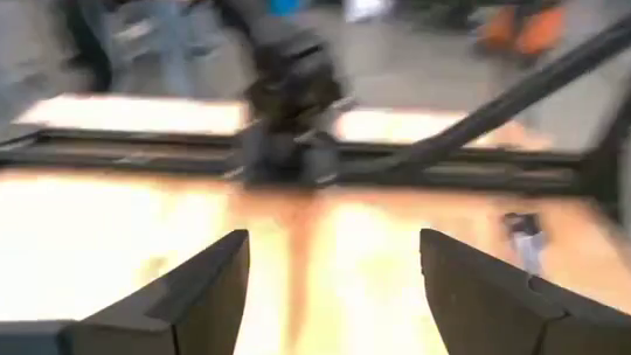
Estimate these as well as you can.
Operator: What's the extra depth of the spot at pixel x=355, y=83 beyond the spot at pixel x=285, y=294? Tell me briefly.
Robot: It's 203.1cm deeper.
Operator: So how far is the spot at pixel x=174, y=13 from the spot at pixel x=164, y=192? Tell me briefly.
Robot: Just about 160.5cm.
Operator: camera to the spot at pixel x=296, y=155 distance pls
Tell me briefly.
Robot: I'd say 42.5cm.
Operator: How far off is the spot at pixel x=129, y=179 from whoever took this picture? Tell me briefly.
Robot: The spot at pixel x=129, y=179 sits about 44.0cm away.
